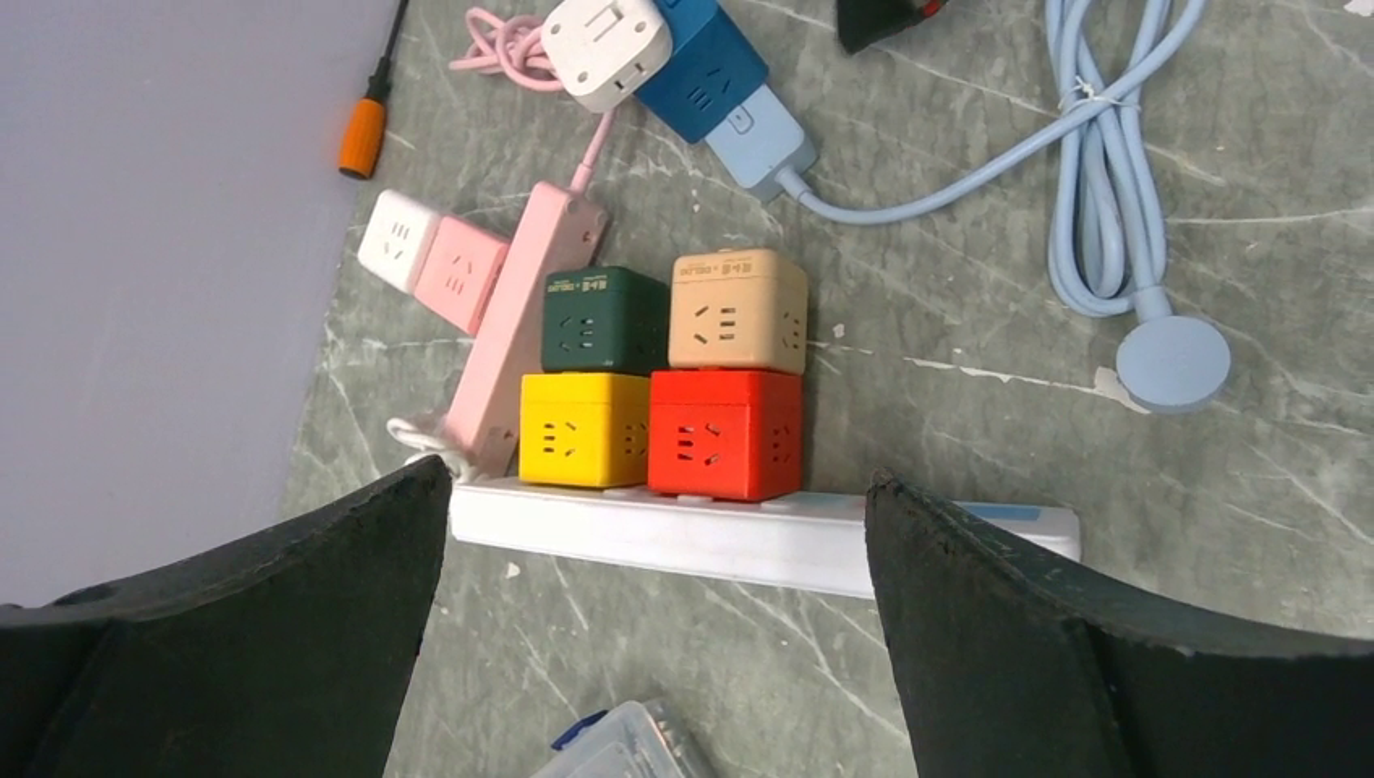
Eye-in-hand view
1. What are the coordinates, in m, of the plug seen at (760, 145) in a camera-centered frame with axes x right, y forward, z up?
(0.041, 0.377, 0.134)
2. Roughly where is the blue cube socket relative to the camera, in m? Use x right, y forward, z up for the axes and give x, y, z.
(0.015, 0.359, 0.164)
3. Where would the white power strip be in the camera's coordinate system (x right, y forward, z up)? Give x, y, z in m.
(0.040, 0.283, -0.060)
